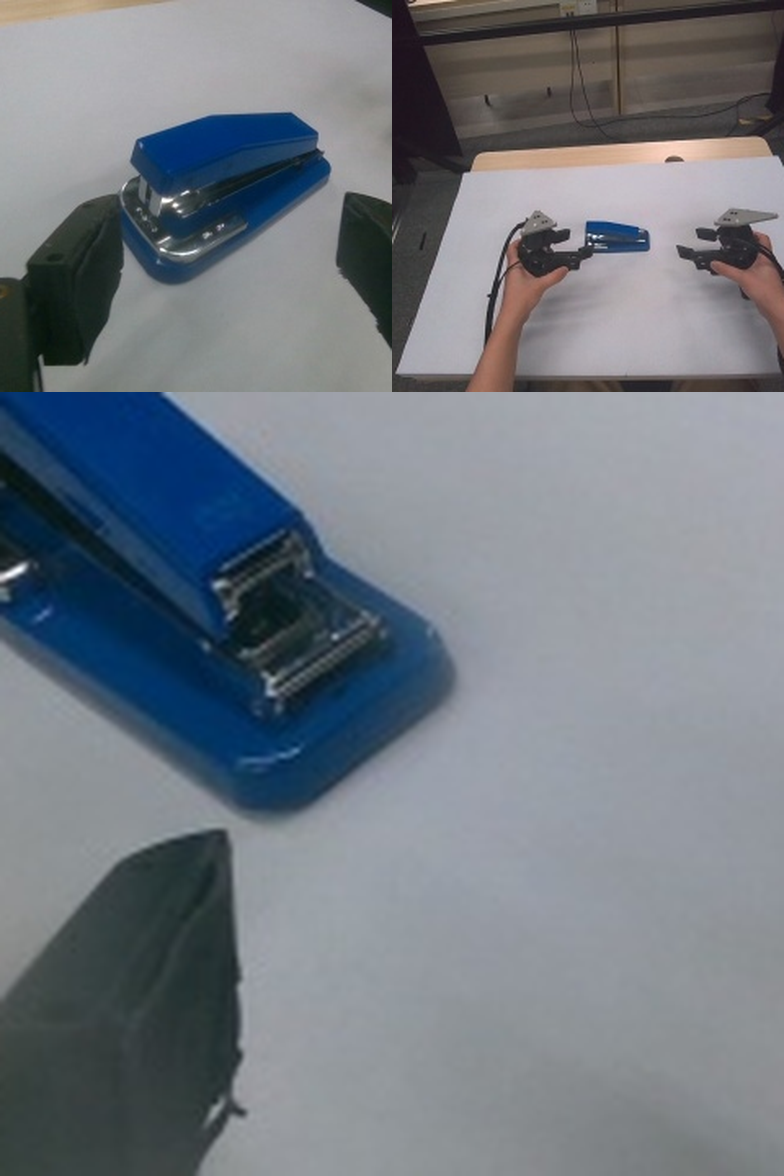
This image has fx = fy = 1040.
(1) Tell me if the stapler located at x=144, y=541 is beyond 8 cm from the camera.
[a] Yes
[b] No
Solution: a
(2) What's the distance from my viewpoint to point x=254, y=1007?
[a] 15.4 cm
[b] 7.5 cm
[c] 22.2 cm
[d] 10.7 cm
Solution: a
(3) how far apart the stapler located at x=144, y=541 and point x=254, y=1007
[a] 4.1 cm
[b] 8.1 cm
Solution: b
